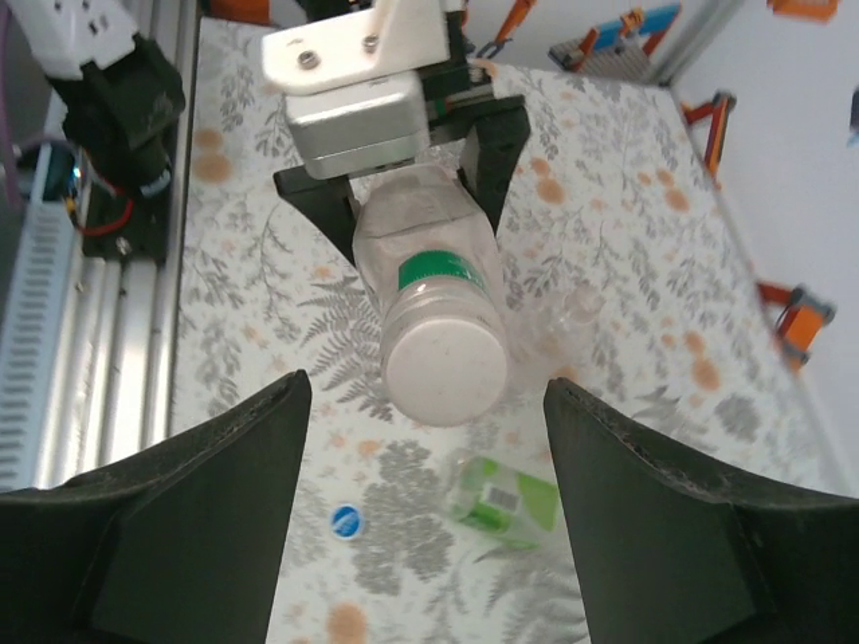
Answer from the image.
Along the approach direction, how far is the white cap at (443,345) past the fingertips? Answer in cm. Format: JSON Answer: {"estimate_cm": 1.2}
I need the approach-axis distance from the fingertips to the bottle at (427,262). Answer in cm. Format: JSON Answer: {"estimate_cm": 5.6}
